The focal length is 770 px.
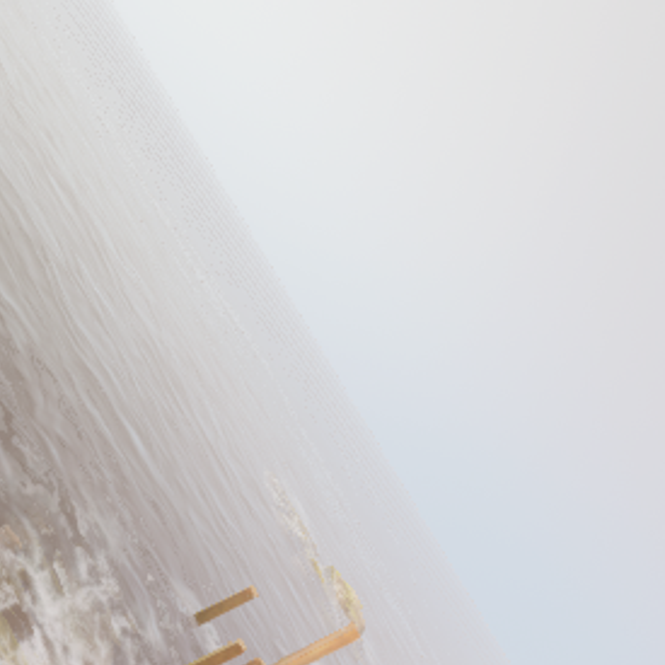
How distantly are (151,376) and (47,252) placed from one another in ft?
33.2

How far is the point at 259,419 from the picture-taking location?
7680cm

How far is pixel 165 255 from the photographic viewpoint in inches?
3021

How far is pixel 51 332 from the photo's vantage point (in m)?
29.9

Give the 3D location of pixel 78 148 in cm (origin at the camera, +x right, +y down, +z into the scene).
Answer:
(-2140, -1539, 6075)

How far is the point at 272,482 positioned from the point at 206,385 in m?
8.96

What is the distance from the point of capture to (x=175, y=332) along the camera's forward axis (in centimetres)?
5757

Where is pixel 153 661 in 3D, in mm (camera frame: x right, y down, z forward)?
(-5542, 9685, 23469)

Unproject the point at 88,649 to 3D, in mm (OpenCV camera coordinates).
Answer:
(-6020, 7548, 18660)

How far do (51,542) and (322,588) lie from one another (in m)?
35.6

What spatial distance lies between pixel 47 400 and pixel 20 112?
93.8 ft

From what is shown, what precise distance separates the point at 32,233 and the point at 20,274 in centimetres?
555

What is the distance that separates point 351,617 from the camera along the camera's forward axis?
5667 centimetres

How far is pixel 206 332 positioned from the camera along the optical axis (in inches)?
2931

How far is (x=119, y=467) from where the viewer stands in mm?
29447

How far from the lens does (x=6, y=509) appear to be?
1885 cm

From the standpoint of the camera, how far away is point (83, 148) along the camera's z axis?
63.2 meters

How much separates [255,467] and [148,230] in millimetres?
28282
